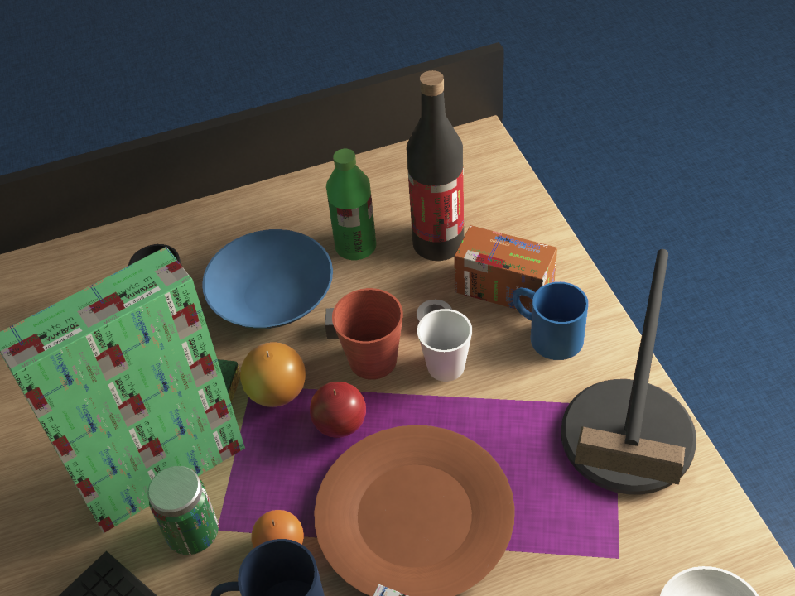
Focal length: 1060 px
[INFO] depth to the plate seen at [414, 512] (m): 1.27
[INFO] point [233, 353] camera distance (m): 1.44
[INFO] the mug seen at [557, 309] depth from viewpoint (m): 1.43
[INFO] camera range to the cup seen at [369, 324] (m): 1.42
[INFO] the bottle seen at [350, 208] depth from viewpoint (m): 1.46
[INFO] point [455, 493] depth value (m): 1.28
